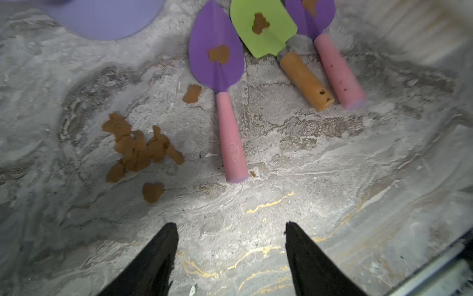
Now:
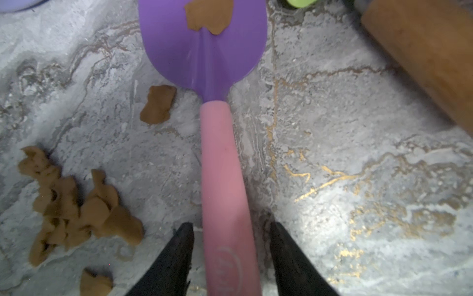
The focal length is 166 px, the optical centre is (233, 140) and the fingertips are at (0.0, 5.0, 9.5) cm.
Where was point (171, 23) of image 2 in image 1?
[201, 57]
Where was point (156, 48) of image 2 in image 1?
[195, 67]
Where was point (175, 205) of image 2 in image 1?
[200, 143]
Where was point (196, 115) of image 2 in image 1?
[211, 99]
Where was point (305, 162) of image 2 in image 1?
[261, 121]
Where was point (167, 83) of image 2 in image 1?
[197, 84]
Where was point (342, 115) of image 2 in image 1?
[275, 101]
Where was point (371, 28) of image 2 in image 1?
[283, 68]
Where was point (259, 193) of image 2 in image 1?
[242, 135]
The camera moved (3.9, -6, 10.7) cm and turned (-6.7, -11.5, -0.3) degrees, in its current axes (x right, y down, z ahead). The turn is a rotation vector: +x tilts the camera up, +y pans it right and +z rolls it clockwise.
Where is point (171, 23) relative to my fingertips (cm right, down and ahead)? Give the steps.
In image 1: (201, 57)
Lens distortion: small
With the camera's turn undone = (201, 57) rotated by (6.7, 11.5, 0.3) degrees = (234, 33)
Shift in x = 234 - 171 = 63 px
Pixels from centre = 234 - 233 = 1 px
Depth = (focal length * move right - pixels from centre * move ahead) / shift = (166 * 3.9 - 1 * 10.7) / 63 = (647.4 - 10.7) / 63 = 636.7 / 63 = 10.1 cm
Right of the camera: about -3.8 cm
Down from the camera: about -6.7 cm
From the fingertips = (right, down, depth) - fingertips = (-3.8, -6.7, 10.1) - (0.0, 5.0, 9.5) = (-3.8, -11.7, 0.6) cm
If I closed now, would that point be between the fingertips? no
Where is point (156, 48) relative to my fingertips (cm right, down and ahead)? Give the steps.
In image 1: (195, 67)
Lens distortion: small
With the camera's turn undone = (195, 67) rotated by (6.7, 11.5, 0.3) degrees = (228, 45)
Shift in x = 228 - 156 = 72 px
Pixels from centre = 228 - 233 = -5 px
Depth = (focal length * move right - pixels from centre * move ahead) / shift = (166 * 3.9 - (-5) * 10.7) / 72 = (647.4 - (-53.5)) / 72 = 700.9 / 72 = 9.7 cm
Right of the camera: about -4.5 cm
Down from the camera: about -5.0 cm
From the fingertips = (right, down, depth) - fingertips = (-4.5, -5.0, 9.7) - (0.0, 5.0, 9.5) = (-4.5, -10.0, 0.2) cm
If I closed now, would that point be between the fingertips? no
